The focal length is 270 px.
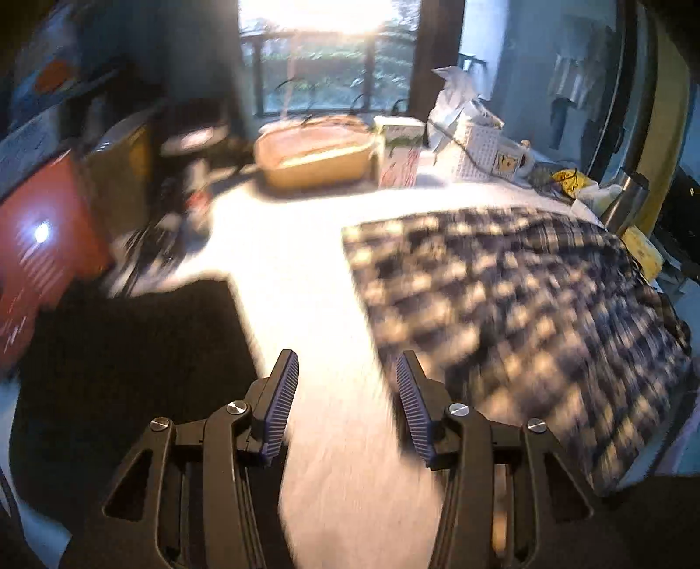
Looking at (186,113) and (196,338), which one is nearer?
(196,338)

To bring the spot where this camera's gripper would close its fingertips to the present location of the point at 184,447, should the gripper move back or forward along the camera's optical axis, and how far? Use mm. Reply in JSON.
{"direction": "back", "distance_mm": 69}

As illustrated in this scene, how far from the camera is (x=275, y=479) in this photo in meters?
0.137

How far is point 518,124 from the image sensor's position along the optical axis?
5.229 feet

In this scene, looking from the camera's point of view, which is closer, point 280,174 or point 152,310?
point 152,310

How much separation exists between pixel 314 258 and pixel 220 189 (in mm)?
223

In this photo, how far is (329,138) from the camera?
34.7 centimetres

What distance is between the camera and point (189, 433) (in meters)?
0.067

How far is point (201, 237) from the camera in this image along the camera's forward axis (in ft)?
0.924

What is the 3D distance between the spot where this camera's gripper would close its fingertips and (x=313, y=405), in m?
0.067

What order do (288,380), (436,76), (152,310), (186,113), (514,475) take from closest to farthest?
1. (514,475)
2. (288,380)
3. (152,310)
4. (186,113)
5. (436,76)

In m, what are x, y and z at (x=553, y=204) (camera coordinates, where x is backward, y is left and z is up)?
(-0.440, -0.450, 0.186)

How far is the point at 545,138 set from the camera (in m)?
1.417

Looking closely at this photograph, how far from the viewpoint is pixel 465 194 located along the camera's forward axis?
16.01 inches

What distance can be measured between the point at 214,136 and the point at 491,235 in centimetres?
36.5

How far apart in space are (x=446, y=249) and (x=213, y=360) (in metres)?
0.250

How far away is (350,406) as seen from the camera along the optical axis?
0.176 m

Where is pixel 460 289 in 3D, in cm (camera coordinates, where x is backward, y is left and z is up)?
(-23.6, -10.5, 0.0)

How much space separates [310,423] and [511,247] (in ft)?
0.965

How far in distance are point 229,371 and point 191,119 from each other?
0.344 meters

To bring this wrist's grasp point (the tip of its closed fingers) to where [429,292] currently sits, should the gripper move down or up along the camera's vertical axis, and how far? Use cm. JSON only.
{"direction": "up", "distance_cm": 3.2}

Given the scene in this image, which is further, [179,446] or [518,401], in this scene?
[518,401]

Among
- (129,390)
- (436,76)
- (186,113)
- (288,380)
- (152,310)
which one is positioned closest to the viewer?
(288,380)

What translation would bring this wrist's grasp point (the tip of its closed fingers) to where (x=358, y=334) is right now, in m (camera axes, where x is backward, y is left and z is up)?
(-0.085, -0.009, -0.001)

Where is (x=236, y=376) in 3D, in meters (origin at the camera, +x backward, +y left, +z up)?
(-0.175, 0.080, -0.062)

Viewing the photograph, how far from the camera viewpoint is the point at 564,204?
0.432 metres

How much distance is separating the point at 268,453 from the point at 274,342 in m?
0.139
